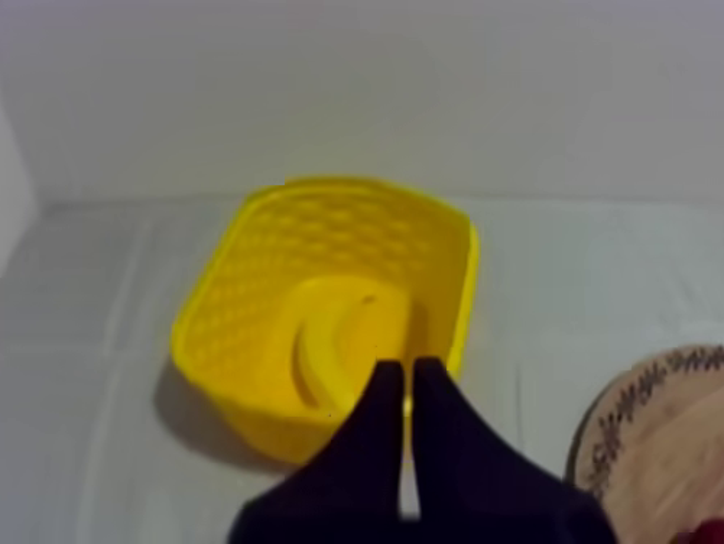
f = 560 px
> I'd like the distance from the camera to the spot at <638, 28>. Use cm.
51.8
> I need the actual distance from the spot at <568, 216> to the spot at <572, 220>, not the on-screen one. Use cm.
1.0
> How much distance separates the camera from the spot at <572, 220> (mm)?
652
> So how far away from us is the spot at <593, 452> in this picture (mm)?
402
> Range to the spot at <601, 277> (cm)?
57.5
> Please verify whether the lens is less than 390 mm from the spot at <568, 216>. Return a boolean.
false
